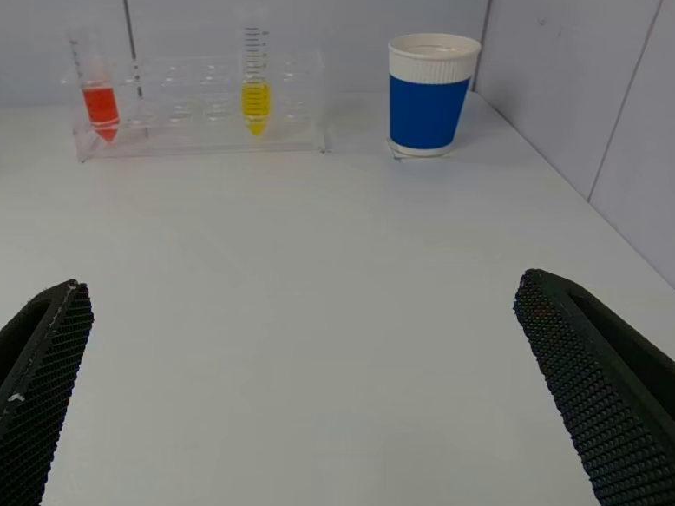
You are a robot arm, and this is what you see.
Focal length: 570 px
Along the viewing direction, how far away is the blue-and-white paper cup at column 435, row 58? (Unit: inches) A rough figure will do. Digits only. 18
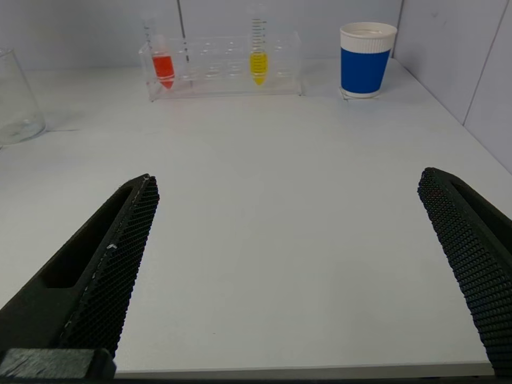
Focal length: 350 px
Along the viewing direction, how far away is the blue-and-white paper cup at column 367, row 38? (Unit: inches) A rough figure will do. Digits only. 18
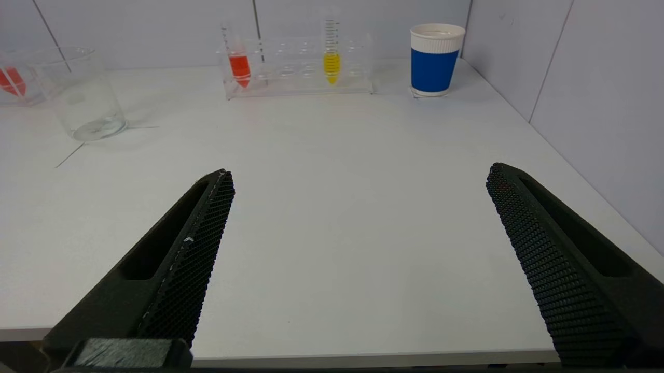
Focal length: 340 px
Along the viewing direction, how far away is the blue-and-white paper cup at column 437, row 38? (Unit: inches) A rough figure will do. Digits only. 18
